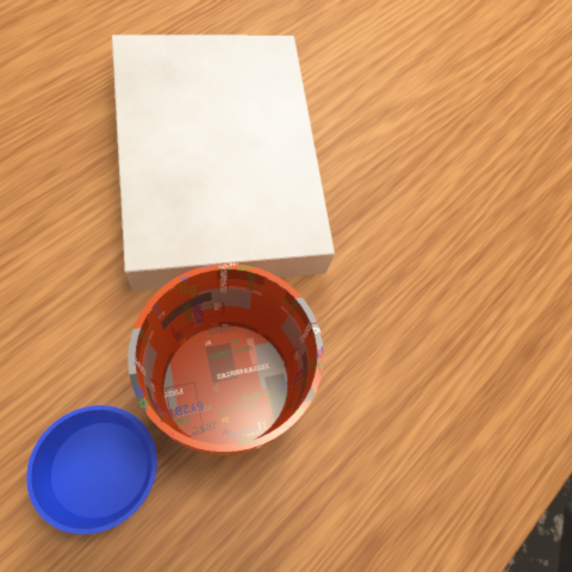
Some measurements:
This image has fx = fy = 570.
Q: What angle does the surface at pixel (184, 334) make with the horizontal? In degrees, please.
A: approximately 81°
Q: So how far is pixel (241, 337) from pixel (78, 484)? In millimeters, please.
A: approximately 140 mm
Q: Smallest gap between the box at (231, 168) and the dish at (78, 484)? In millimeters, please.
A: approximately 86 mm
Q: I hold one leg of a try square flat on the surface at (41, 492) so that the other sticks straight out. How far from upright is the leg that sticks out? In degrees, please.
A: approximately 77°
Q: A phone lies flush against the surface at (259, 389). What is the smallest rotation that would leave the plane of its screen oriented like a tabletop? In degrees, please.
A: approximately 0°
